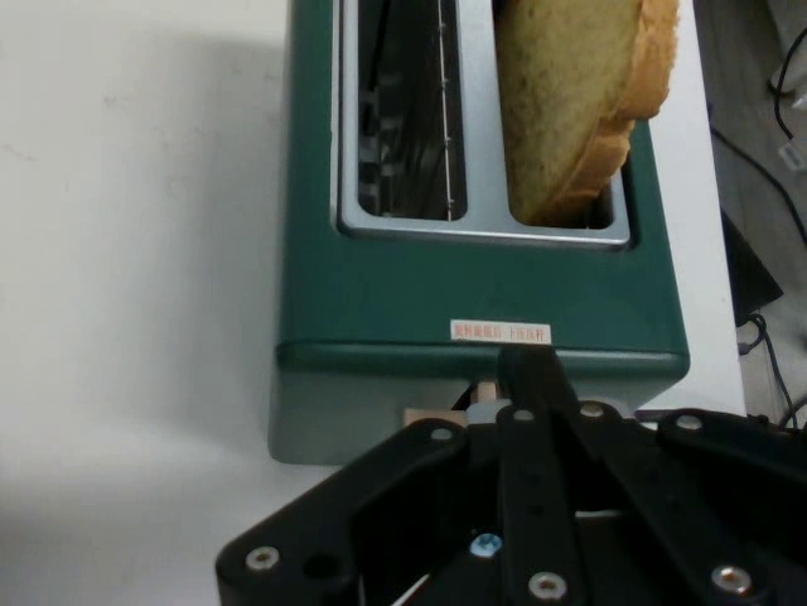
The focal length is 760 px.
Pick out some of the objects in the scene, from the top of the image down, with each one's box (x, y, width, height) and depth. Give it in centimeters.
bread slice: [497, 0, 180, 226], 25.9 cm
green toaster: [269, 0, 419, 465], 23.3 cm

